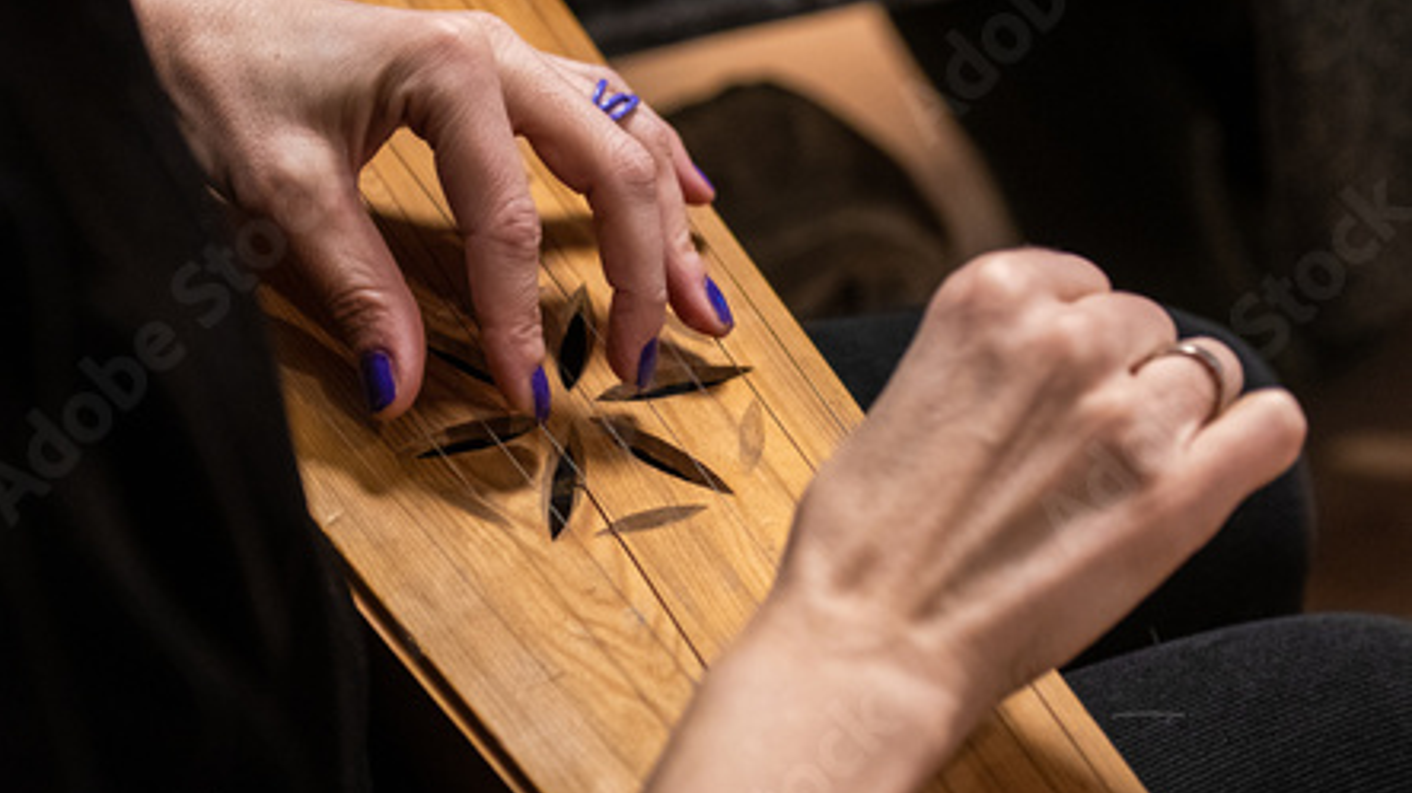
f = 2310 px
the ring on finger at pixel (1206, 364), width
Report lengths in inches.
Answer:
0.7in
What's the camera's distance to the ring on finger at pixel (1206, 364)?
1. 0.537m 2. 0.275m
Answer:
1.
